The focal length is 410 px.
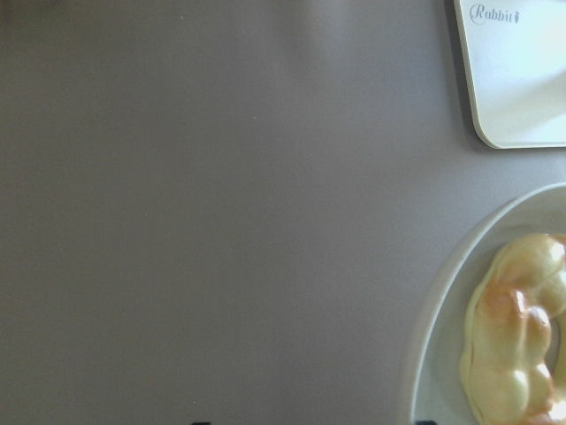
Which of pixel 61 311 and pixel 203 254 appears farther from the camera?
pixel 203 254

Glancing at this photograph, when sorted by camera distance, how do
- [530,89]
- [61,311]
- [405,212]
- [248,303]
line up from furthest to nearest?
[530,89], [405,212], [248,303], [61,311]

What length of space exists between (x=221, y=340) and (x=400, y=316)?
18.0cm

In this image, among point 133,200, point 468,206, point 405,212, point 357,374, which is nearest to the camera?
point 133,200

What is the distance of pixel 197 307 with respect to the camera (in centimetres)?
33.7

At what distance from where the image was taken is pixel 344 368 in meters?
0.378

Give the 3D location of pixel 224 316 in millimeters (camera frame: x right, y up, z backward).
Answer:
(-49, -85, -344)

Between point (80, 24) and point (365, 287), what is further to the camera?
point (365, 287)

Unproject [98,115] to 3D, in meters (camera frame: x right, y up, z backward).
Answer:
(-0.147, 0.079, -0.328)

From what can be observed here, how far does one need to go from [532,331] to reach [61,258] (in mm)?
303

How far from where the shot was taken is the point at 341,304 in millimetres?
385

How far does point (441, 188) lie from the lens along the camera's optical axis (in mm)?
447

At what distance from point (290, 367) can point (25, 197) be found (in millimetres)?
251

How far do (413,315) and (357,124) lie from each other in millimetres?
201

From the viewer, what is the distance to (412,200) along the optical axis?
1.413ft

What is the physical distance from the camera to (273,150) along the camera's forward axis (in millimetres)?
380

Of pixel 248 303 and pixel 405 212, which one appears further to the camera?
pixel 405 212

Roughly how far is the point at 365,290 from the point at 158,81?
267mm

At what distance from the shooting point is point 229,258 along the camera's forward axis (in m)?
0.352

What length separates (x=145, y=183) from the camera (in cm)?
33.4

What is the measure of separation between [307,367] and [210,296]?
10.8cm

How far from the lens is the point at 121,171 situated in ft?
1.079

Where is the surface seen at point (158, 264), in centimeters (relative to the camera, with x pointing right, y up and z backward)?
(-10.0, -4.0, -33.0)
